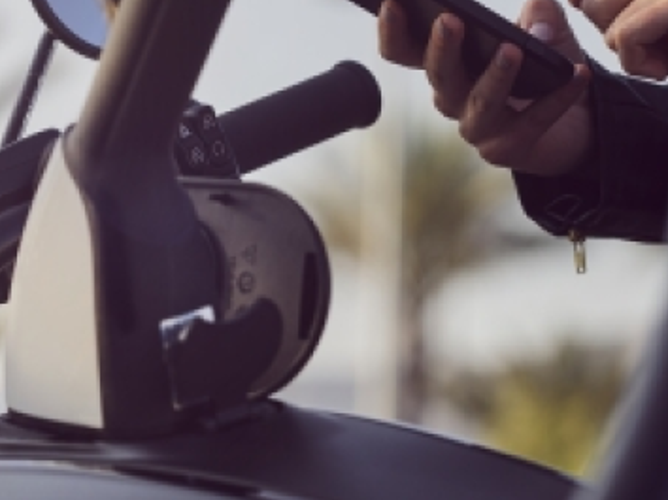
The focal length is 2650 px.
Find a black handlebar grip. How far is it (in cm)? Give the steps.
Position in the image: (302, 116)
Edges: (231, 146), (378, 85)
Apparent size = √((378 − 231)² + (146 − 85)²) = 159 px
Actual size ≈ 8.4 cm
Depth = focal length × actual size / apparent size = 2650 × 8.4 / 159 = 140.0 cm
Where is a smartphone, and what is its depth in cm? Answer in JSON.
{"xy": [423, 0], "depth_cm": 123.1}
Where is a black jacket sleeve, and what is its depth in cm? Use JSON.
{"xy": [616, 165], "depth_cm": 127.7}
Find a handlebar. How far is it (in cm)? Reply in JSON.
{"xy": [248, 148], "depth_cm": 138.2}
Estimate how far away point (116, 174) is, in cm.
106.9
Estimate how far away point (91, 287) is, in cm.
106.8
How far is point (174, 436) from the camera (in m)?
1.08
